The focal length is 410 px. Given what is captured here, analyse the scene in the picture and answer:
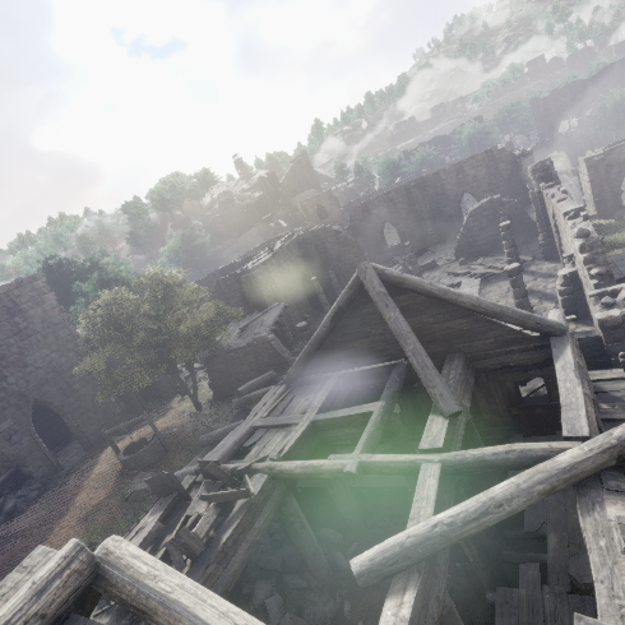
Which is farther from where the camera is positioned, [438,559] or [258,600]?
[258,600]

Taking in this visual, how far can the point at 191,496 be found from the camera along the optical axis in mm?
10105

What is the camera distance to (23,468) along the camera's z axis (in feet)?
64.4

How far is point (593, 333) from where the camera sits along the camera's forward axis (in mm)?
14458

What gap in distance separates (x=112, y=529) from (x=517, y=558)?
12476 mm

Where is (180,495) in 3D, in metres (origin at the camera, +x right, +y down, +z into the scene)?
(-3.30, 4.58, 9.99)

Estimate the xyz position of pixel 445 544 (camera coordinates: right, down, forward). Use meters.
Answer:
(1.93, 3.36, 5.84)

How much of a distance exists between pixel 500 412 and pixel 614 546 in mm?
7213

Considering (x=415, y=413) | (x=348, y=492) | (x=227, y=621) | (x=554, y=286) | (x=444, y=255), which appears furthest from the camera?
(x=444, y=255)

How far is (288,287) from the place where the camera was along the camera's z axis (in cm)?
3430

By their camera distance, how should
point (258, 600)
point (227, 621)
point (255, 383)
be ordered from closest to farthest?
point (227, 621), point (258, 600), point (255, 383)

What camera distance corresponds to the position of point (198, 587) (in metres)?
3.86

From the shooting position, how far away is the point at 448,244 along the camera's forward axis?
40.8 meters

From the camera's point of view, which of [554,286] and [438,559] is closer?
[438,559]

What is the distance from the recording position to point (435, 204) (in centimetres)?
4215

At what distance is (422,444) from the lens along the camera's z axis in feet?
27.5

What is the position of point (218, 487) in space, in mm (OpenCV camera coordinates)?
(-2232, 4182, 9539)

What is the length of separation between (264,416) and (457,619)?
7.68 m

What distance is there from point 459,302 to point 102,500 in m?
15.1

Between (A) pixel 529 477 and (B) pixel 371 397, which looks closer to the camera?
(A) pixel 529 477

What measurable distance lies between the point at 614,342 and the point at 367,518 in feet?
32.9

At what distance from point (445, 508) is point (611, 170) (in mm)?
39311

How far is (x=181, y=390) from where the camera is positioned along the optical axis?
27.2 meters
